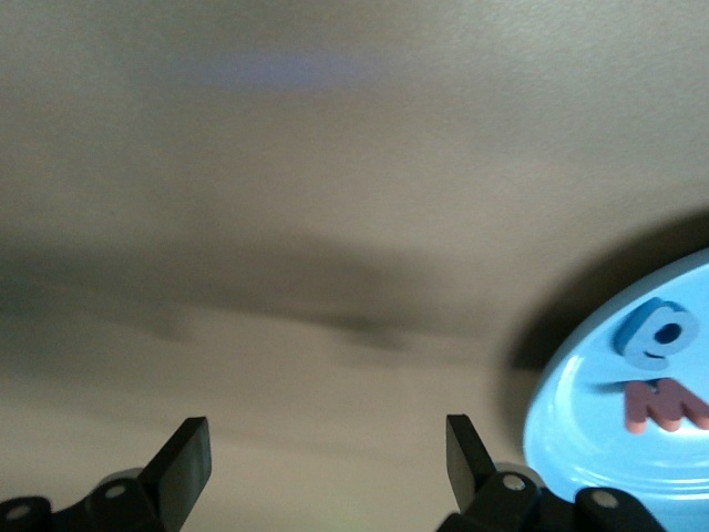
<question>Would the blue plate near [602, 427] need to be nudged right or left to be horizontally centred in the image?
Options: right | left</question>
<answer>left</answer>
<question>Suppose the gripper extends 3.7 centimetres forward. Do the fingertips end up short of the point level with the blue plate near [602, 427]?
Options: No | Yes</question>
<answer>Yes</answer>
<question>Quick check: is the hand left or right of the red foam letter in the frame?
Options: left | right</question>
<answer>left</answer>
